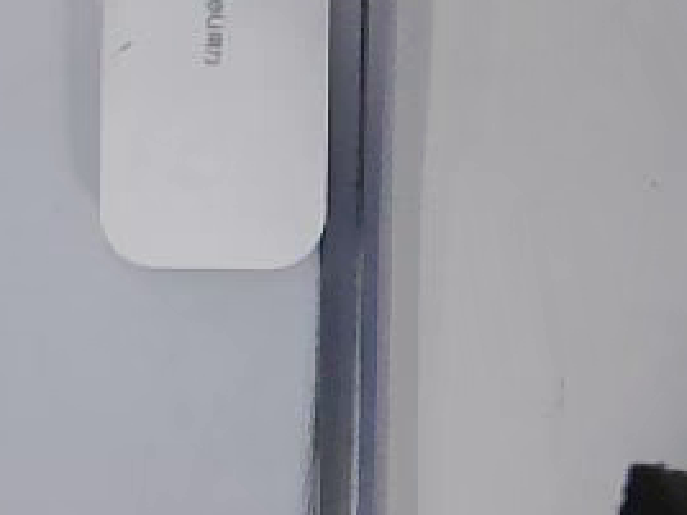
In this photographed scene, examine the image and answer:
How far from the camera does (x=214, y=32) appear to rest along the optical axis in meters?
0.35

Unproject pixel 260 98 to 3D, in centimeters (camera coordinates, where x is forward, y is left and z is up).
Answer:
(34.8, 2.3, 4.4)

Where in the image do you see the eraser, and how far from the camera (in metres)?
[214, 29], 0.351 metres

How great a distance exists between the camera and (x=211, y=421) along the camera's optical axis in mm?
364

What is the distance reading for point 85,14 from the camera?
14.77 inches

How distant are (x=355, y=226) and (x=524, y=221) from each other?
0.05m

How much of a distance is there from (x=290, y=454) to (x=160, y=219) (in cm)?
7.8

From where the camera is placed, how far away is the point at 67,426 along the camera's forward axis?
36.2cm

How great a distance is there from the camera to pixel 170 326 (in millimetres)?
366

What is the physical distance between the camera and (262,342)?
36.7 cm

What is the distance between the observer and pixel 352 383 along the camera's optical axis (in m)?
0.37

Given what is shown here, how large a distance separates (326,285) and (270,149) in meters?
0.05

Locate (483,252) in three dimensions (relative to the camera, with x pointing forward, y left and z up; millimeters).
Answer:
(375, -41, 1)

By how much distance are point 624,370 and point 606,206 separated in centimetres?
4.9

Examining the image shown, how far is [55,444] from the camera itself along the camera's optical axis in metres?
0.36
